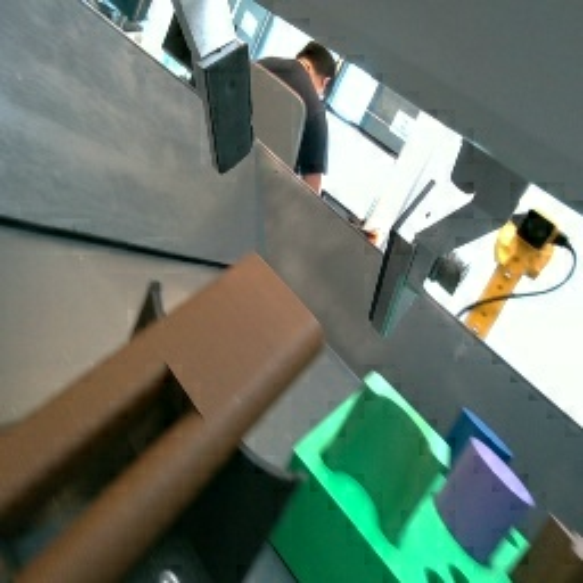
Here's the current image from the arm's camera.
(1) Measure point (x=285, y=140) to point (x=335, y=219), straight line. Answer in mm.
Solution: 879
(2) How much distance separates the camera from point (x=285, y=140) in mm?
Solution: 1424
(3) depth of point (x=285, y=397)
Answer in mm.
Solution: 382
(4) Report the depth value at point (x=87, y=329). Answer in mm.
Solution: 270
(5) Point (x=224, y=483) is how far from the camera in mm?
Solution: 178
